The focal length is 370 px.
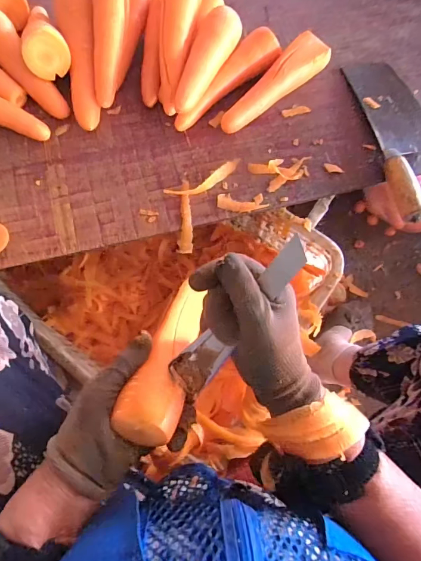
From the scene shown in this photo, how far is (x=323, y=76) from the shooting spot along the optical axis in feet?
1.767

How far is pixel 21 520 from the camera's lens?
29.6cm

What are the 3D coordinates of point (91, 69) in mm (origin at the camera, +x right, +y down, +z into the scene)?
(-158, -281, 478)

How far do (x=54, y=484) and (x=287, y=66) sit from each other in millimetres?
537

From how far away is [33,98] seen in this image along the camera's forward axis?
1.622ft

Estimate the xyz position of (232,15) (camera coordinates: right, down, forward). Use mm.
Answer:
(30, -356, 483)

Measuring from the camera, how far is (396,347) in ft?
1.730

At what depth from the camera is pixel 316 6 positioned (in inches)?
22.74

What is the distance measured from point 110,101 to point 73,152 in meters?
0.083

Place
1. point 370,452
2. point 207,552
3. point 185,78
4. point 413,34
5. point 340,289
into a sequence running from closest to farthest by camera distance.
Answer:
1. point 207,552
2. point 370,452
3. point 185,78
4. point 413,34
5. point 340,289

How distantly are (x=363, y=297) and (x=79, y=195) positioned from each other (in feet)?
2.090

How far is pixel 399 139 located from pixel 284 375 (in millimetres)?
381

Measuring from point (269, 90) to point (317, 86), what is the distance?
0.097 metres

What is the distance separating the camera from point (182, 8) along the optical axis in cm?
46.7

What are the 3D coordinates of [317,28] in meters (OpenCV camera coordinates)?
(0.168, -0.397, 0.569)

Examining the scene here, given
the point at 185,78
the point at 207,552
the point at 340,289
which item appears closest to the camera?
the point at 207,552

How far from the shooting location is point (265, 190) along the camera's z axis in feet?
1.562

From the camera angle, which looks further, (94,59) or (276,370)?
(94,59)

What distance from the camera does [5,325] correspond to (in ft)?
1.228

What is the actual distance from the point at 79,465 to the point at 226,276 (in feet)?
0.651

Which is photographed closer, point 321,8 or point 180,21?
point 180,21

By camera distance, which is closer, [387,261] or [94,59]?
[94,59]

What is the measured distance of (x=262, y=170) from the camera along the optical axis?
0.480 meters
